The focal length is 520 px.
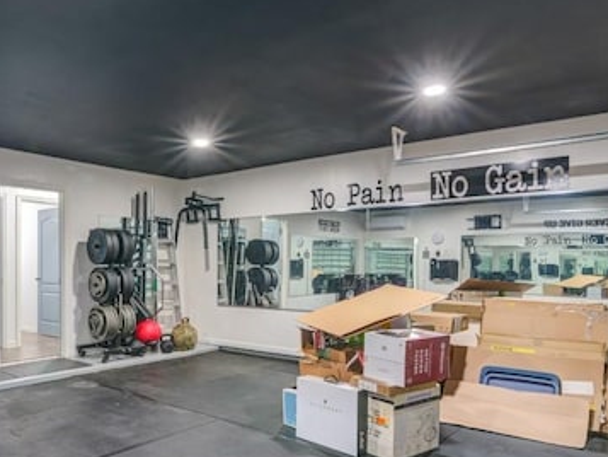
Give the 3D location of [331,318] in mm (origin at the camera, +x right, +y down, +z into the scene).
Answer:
(180, 678, 4062)

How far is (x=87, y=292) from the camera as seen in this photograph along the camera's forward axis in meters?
6.85

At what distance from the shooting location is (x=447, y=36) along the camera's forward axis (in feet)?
11.3

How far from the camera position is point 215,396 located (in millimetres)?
5035

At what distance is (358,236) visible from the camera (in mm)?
6811

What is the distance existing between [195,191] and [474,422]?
5.21 metres

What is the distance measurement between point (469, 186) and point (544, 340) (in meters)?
1.88

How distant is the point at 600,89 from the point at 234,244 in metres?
4.78

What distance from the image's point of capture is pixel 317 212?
708 cm

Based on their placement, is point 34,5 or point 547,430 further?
point 547,430

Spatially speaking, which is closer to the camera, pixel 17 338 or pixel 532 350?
pixel 532 350

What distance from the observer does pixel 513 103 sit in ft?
16.3

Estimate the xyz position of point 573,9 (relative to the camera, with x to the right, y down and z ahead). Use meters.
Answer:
(1.44, -1.20, 3.19)

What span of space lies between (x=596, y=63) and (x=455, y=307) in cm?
245

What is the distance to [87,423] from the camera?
402 cm

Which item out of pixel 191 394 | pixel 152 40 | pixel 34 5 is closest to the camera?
pixel 34 5

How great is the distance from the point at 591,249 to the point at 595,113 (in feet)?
4.16

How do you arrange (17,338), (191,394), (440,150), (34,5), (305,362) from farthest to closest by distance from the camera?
(17,338) > (440,150) > (191,394) > (305,362) > (34,5)

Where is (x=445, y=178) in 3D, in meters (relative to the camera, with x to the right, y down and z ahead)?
(1.50, -0.55, 6.15)

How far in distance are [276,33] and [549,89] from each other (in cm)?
253

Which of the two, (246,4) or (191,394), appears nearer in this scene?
(246,4)

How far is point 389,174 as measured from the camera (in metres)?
6.51

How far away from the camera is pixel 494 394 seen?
15.0 ft
